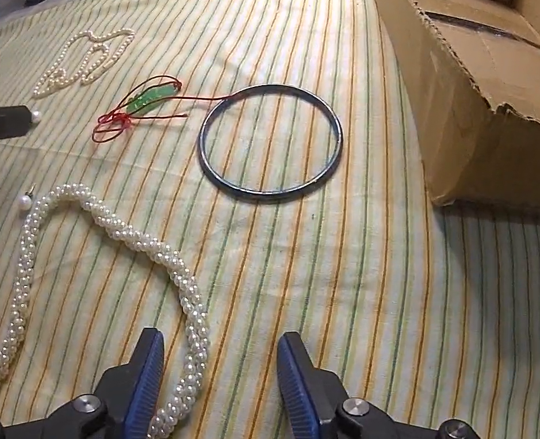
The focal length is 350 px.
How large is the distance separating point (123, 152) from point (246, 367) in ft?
0.403

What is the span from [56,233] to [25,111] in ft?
0.266

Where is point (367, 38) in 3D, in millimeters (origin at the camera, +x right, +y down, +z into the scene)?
(68, -120, 208)

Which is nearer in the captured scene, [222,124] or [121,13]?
[222,124]

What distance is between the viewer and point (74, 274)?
0.464ft

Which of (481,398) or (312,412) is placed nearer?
(312,412)

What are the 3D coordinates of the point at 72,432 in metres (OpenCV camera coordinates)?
(-0.041, 0.045, 0.056)

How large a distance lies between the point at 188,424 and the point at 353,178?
0.123 meters

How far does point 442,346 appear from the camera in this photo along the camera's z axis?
121 mm

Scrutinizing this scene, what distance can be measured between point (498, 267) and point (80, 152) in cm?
22.0

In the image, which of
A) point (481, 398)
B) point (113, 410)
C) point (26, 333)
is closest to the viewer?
point (113, 410)

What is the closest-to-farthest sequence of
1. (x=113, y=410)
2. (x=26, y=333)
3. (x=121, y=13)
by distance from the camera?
1. (x=113, y=410)
2. (x=26, y=333)
3. (x=121, y=13)

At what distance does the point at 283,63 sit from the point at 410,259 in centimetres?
13.3

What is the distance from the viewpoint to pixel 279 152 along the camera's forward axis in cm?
16.5

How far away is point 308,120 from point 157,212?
8.7 cm

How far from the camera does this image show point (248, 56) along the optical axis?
202 millimetres

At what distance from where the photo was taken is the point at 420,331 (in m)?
0.124

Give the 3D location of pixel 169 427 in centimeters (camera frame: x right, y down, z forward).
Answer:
(-3.4, 7.5, 10.8)

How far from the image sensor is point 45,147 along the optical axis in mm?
181

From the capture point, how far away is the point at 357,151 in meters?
0.164

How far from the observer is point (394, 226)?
5.70 inches

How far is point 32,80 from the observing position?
0.221 m

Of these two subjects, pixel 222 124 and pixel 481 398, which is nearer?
pixel 481 398
